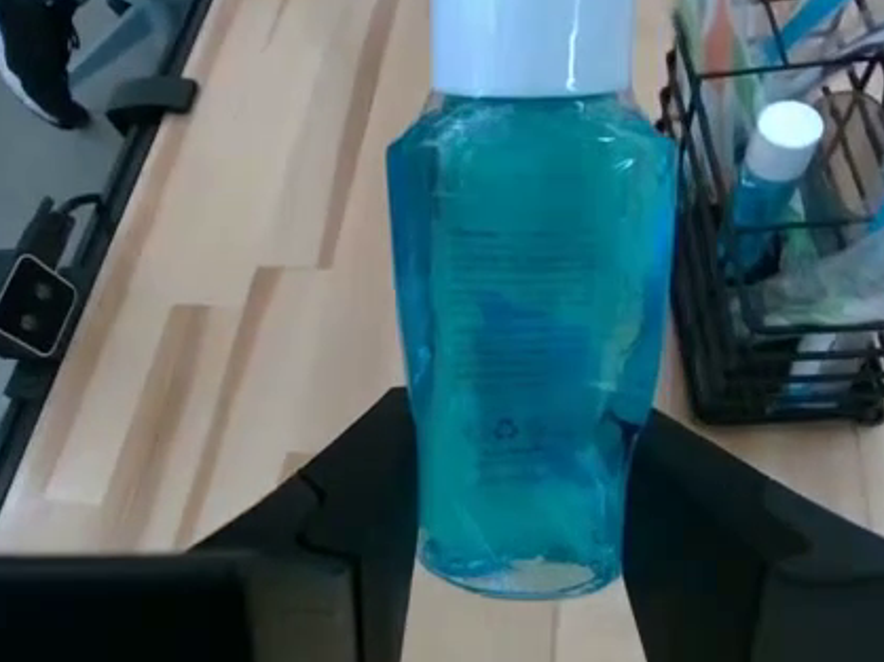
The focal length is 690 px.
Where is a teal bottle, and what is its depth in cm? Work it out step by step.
Position in the image: (533, 191)
Edge pixels: (394, 258), (669, 258)
Span in pixels = 669 - 394 = 275 px
True span ≈ 3.3 cm
Distance from the camera = focal length · true span / span in pixels = 690 · 3.3 / 275 = 8.3 cm
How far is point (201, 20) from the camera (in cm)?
48.9
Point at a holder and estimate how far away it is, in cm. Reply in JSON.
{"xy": [753, 385], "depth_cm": 27.3}
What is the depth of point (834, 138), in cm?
26.3
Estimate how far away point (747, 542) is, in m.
0.062
